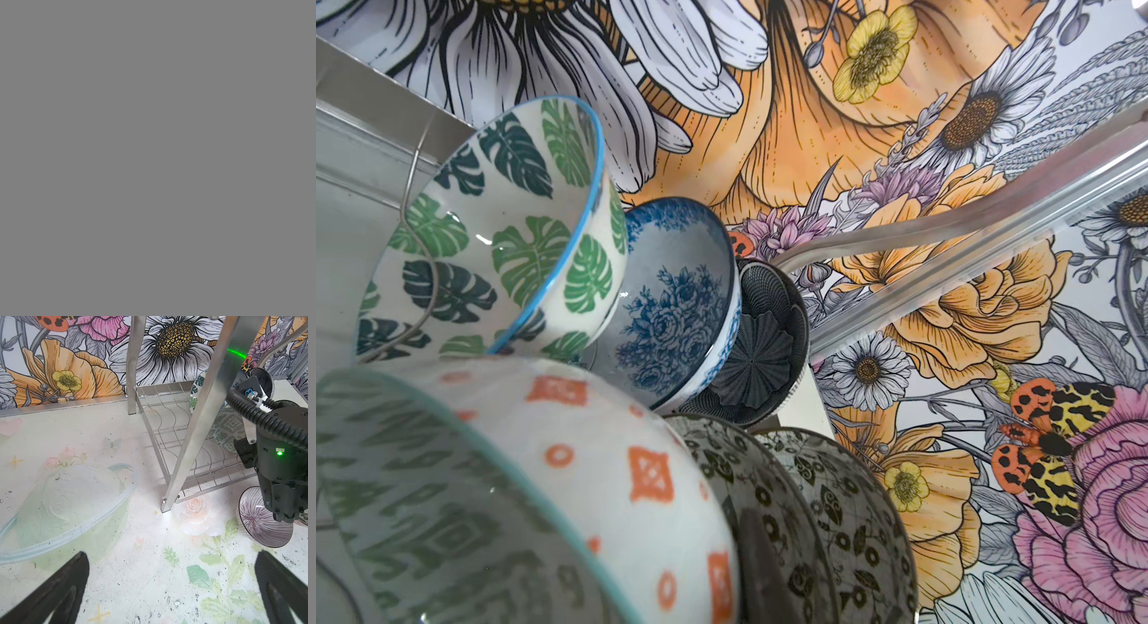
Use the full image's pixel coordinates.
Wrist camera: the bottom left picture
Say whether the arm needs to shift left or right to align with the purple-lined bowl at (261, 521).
I'd say right.
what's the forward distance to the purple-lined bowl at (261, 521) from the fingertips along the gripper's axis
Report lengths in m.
0.223 meters.
